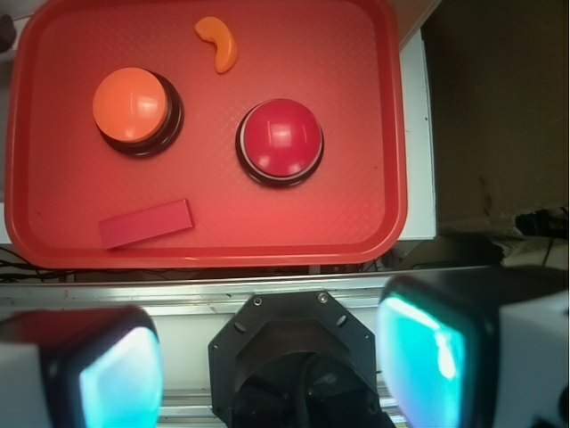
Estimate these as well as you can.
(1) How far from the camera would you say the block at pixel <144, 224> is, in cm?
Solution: 28.0
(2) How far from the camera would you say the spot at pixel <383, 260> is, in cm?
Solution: 29.5
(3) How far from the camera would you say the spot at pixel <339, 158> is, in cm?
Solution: 29.4
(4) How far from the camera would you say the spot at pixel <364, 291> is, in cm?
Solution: 28.1
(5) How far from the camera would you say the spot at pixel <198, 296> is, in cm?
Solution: 27.9
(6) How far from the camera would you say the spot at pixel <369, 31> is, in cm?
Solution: 30.0
